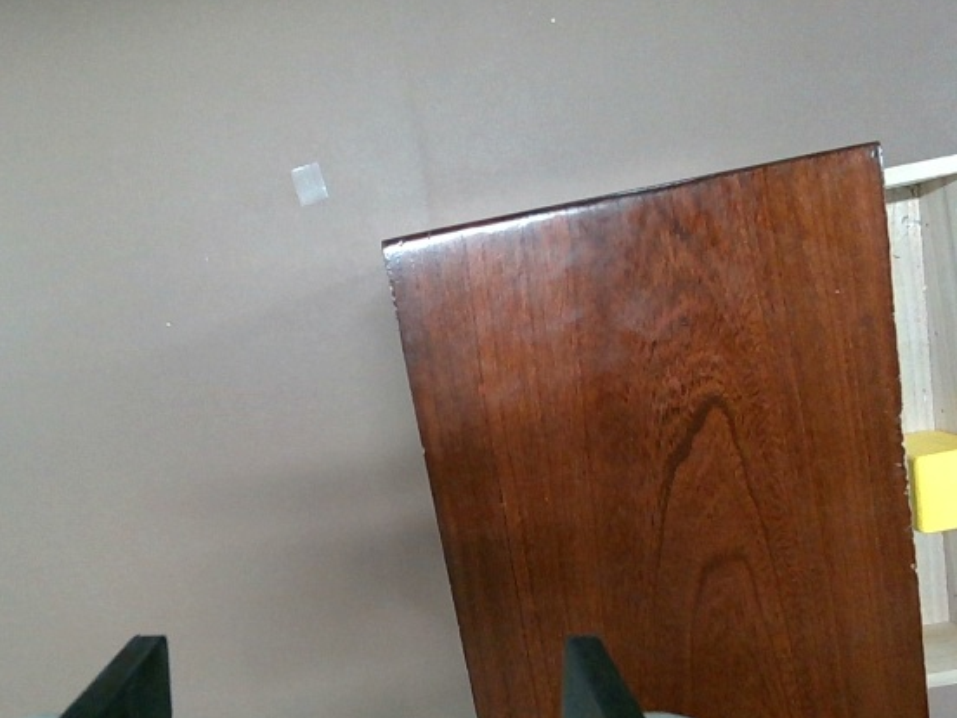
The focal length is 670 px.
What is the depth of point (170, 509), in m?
0.591
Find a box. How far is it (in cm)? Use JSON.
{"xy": [663, 472], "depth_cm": 36.3}
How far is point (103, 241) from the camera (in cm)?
55.6
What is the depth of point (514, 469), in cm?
36.4
